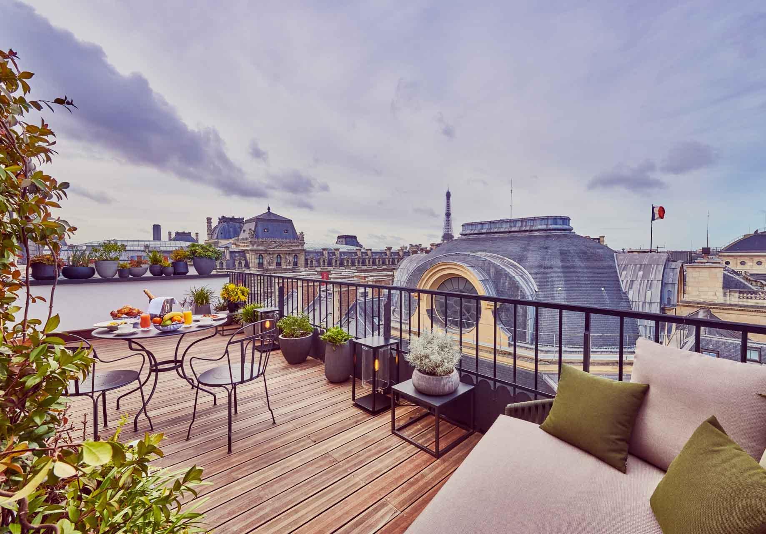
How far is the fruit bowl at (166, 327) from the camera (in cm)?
282.2
